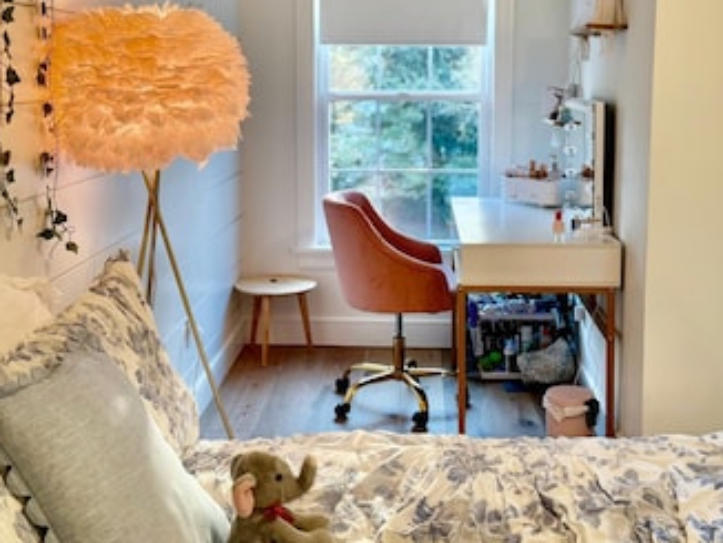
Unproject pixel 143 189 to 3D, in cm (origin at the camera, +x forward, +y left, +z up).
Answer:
(289, 73, 28)

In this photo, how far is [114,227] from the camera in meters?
2.62

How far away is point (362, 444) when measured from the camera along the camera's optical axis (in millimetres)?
2054

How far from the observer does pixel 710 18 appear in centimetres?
259

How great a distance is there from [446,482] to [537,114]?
290 centimetres

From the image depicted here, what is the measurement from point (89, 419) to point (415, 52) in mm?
3435

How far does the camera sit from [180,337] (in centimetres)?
327

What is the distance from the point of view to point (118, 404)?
1.46 m

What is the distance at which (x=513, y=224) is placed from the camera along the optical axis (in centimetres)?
344

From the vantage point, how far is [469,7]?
4291mm

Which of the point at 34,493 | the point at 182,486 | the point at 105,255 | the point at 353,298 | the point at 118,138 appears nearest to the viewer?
the point at 34,493

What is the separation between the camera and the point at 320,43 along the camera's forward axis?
4.40 meters

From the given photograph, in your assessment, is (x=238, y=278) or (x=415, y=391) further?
(x=238, y=278)

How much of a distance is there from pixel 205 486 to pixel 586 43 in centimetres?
283

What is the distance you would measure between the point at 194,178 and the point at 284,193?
1057mm

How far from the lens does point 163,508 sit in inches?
56.9

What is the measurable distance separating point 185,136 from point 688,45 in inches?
62.6

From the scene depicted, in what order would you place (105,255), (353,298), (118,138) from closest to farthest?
(118,138) < (105,255) < (353,298)

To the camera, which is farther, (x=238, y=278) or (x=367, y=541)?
(x=238, y=278)

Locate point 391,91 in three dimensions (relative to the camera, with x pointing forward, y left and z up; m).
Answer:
(4.47, -0.16, 0.95)

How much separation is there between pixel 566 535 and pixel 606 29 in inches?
82.9

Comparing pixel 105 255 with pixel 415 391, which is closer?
pixel 105 255

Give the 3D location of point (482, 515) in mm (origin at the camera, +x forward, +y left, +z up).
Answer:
(1759, -239, -476)
